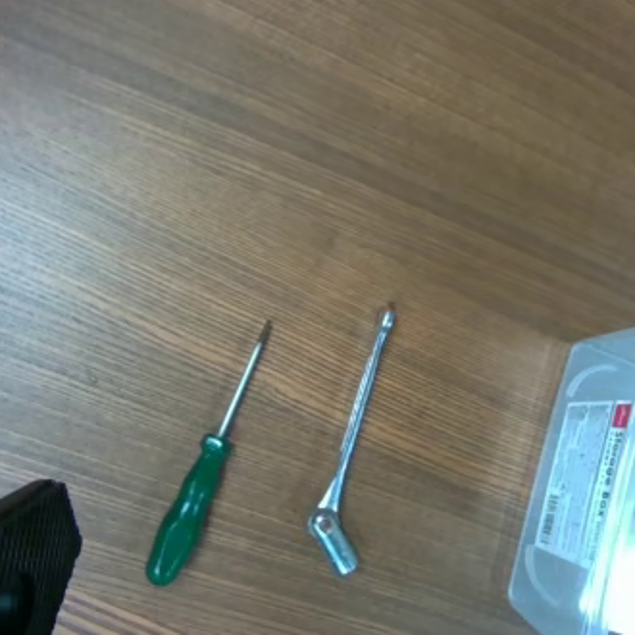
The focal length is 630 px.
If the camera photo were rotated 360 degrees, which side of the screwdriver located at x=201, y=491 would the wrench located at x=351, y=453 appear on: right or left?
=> right
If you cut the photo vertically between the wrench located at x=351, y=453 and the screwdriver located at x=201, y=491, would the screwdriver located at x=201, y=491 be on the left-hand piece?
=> yes
